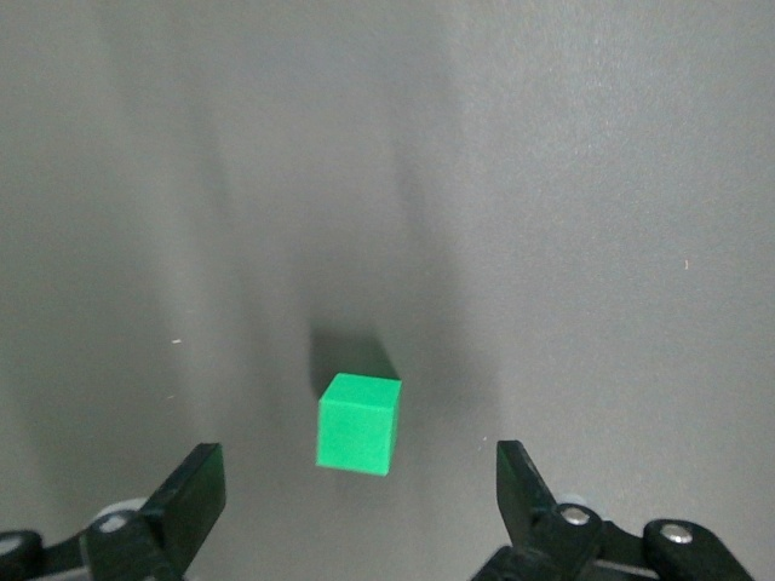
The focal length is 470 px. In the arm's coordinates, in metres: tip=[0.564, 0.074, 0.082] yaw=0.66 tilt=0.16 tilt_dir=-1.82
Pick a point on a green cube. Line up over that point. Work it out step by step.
Green cube: at (359, 404)
Where the gripper would land: (384, 405)
Offset right in the image ≈ -0.012 m
Offset up in the image ≈ 0.001 m
Image right, in the arm's axes = (cos(yaw), sin(yaw)) = (cos(0.66), sin(0.66)) = (0.790, 0.613)
Image up, in the arm's axes = (-sin(yaw), cos(yaw)) = (-0.613, 0.790)
Move = offset right · image right + offset up · image up = -0.012 · (0.790, 0.613) + 0.001 · (-0.613, 0.790) = (-0.010, -0.007) m
Target = tip + move = (0.564, 0.074) + (-0.010, -0.007) = (0.554, 0.067) m
Length of the move = √((-0.010)² + (-0.007)²) = 0.012 m
Lined up already (within 0.02 m)? 0.012 < 0.02, so yes
